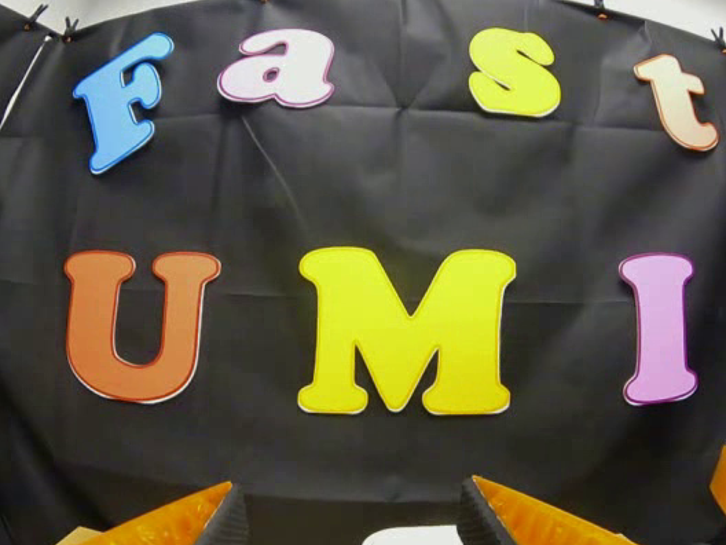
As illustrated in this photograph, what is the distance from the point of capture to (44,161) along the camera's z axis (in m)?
0.662

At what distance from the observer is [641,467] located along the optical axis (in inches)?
21.00

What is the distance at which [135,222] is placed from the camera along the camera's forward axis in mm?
649

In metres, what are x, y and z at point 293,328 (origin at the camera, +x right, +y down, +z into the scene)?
(-0.098, 0.089, 0.602)

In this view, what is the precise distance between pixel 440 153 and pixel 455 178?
5.4cm

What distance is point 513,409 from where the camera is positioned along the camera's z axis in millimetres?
586

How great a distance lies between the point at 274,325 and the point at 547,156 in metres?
0.542

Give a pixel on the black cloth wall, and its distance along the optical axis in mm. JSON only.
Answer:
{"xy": [378, 200], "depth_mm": 648}

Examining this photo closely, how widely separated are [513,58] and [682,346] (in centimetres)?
65.5

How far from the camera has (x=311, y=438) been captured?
1.837 feet

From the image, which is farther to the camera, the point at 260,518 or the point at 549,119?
the point at 549,119

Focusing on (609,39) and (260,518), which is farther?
(609,39)

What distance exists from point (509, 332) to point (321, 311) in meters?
0.277

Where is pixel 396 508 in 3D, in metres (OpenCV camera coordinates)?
(0.050, 0.389, 0.547)

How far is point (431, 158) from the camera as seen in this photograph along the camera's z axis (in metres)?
0.667

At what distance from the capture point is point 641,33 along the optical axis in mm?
691

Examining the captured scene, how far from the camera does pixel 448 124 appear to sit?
0.682m
